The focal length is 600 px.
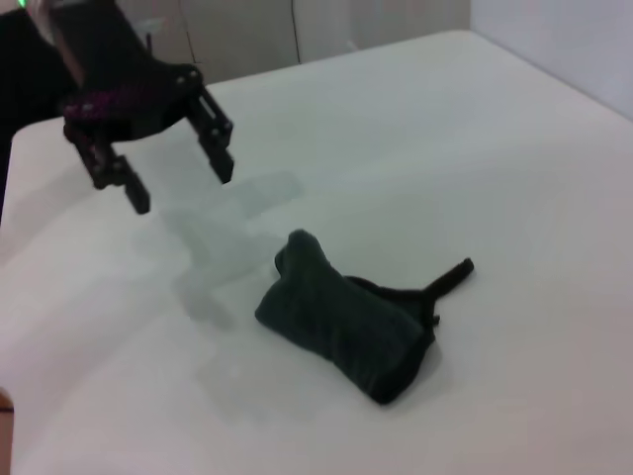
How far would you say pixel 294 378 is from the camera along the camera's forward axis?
373 millimetres

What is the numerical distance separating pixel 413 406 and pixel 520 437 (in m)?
0.06

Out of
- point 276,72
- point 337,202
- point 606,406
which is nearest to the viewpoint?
point 606,406

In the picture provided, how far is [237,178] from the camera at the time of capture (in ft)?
1.83

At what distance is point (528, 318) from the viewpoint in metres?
0.40

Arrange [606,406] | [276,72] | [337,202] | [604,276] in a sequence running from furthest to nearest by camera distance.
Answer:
[276,72], [337,202], [604,276], [606,406]

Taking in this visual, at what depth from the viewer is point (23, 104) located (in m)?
1.07

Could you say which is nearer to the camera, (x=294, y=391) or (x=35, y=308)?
(x=294, y=391)

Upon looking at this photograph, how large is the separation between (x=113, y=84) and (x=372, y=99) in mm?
342

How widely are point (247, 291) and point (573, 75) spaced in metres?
0.43

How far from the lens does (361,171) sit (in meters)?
0.55

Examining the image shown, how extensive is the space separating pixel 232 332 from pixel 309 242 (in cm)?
8.3

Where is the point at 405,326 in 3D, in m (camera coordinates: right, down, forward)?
(0.051, 0.055, 0.376)

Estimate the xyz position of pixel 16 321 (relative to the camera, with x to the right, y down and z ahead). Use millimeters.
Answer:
(-218, 58, 430)

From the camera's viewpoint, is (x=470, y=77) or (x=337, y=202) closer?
(x=337, y=202)

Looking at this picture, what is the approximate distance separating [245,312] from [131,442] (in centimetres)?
11.4

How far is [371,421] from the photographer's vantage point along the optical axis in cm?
34.6

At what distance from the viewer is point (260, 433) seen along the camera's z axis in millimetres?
345

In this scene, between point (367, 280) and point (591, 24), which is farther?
point (591, 24)

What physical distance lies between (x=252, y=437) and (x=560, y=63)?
20.67 inches

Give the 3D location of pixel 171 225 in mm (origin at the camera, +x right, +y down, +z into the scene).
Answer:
(-128, -12, 507)

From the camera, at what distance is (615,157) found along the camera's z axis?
21.14 inches

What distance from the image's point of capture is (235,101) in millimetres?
681
